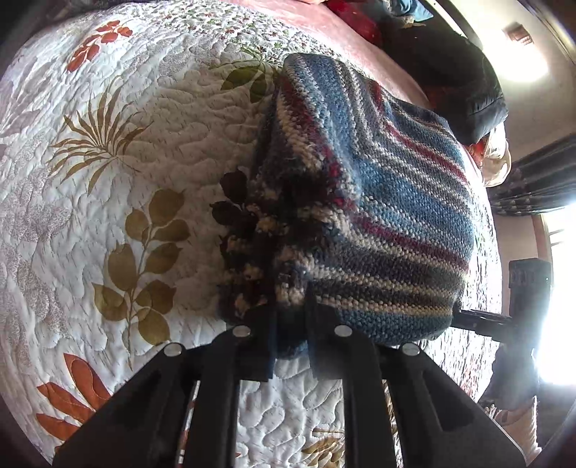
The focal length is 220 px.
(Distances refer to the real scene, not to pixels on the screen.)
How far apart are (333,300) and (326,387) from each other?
0.091 meters

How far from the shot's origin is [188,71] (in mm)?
150

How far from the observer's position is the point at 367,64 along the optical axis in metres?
0.355

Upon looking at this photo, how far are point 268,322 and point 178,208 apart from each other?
3.61 inches

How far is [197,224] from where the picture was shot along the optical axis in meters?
0.130

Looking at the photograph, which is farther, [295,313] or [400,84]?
[400,84]

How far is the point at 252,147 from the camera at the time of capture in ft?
0.546

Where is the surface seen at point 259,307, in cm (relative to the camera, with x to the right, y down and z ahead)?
(-1.3, 3.1, 9.3)

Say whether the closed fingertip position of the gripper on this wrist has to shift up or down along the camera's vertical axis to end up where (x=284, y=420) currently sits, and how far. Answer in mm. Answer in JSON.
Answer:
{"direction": "down", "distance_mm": 104}

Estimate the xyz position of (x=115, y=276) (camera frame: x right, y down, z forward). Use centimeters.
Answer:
(-10.3, 2.4, 9.9)

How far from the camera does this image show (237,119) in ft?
0.540

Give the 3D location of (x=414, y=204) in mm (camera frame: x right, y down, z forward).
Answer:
(98, -25, 152)

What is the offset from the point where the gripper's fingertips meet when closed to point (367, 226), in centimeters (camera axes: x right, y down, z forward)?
(5.0, -4.1, 0.3)

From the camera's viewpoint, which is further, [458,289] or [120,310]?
[458,289]

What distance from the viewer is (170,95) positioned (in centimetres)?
13.8

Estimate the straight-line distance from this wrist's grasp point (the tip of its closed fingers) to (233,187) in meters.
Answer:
0.082

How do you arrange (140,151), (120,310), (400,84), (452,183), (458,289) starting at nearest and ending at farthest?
(120,310), (140,151), (458,289), (452,183), (400,84)

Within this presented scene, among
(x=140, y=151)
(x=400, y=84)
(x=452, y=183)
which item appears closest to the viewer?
(x=140, y=151)

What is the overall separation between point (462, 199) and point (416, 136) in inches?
3.23

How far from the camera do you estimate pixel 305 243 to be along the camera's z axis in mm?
107

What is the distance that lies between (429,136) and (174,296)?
10.89 inches

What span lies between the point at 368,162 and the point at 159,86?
18.7cm

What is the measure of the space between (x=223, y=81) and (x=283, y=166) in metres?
0.134

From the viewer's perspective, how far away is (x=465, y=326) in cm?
17.3

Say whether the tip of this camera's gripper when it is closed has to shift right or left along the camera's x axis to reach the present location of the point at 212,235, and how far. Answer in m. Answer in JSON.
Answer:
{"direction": "left", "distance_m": 0.048}

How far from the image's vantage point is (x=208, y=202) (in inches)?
5.41

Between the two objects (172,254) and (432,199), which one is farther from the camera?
(432,199)
